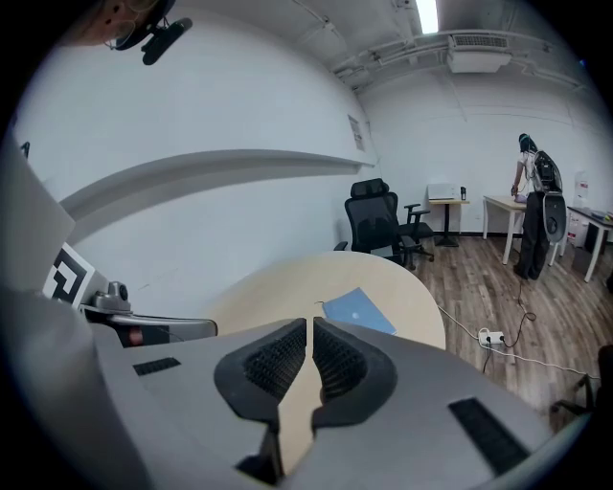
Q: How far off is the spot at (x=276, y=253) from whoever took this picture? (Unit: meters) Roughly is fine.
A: 1.08 metres
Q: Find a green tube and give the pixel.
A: I don't see any green tube in this image.
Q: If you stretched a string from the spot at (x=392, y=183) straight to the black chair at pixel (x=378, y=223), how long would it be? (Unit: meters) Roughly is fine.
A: 1.67 metres
